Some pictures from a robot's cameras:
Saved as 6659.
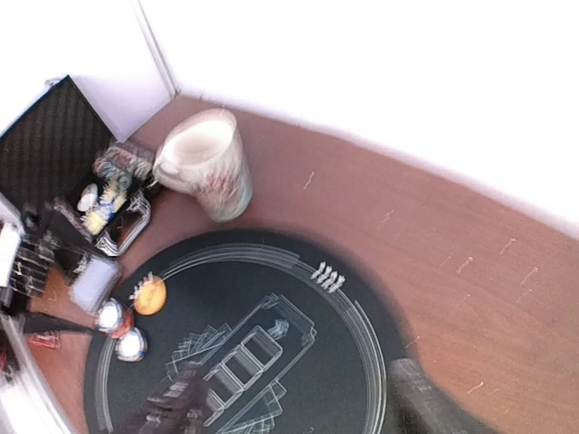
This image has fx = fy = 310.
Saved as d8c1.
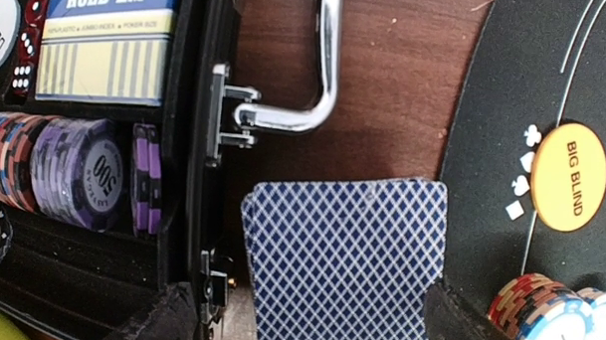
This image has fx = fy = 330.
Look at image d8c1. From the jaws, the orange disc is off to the right as seen in the photo.
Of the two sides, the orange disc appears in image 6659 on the left.
